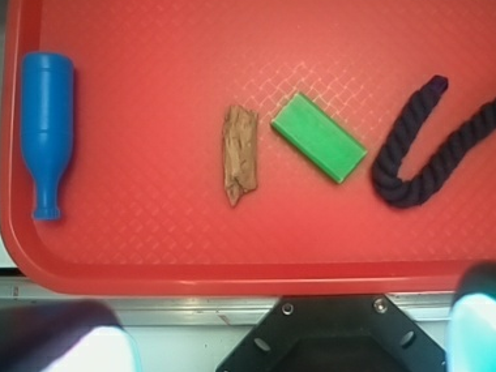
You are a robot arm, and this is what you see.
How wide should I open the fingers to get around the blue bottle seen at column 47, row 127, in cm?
Approx. 3.2 cm.
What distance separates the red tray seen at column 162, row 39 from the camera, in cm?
Approx. 29.7 cm.
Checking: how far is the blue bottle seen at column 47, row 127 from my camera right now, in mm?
Approx. 268 mm.
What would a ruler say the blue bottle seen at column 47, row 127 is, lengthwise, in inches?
Approx. 4.3 in.
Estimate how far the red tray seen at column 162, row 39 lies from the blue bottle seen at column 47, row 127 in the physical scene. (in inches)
Approx. 3.8 in.
